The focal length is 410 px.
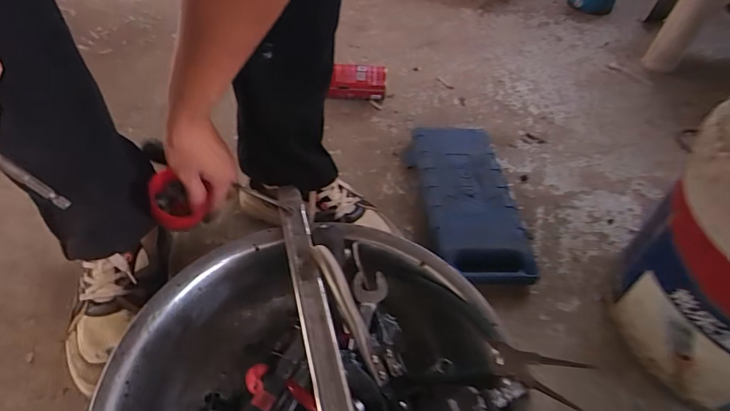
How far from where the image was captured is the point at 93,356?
42.6 cm

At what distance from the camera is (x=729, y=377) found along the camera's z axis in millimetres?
427

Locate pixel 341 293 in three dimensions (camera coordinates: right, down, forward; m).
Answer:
(-0.024, 0.090, 0.423)

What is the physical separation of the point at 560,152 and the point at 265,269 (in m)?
0.595

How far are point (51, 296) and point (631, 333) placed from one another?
2.391ft

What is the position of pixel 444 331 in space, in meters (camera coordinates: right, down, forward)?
(0.088, 0.139, 0.455)

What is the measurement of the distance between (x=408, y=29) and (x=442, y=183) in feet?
2.056

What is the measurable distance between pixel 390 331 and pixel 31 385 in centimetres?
39.9

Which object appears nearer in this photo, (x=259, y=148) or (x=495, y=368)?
(x=495, y=368)

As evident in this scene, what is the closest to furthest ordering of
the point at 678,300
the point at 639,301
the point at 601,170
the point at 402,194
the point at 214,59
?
the point at 214,59 → the point at 678,300 → the point at 639,301 → the point at 402,194 → the point at 601,170

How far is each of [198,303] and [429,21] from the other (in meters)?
1.005

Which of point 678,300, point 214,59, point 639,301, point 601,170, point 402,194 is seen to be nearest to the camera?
point 214,59

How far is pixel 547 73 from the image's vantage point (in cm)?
98.8

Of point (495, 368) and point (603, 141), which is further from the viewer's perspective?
point (603, 141)

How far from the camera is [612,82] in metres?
0.989

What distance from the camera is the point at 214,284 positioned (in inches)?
17.73

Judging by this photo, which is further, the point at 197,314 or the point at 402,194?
the point at 402,194

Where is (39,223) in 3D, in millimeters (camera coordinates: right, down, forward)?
(-466, 26, 589)

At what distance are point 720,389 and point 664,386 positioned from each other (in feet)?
0.180

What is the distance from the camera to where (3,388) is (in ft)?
1.469

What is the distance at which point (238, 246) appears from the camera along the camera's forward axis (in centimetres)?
46.2

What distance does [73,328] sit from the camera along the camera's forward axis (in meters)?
0.451

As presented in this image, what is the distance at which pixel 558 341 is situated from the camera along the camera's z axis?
1.769ft
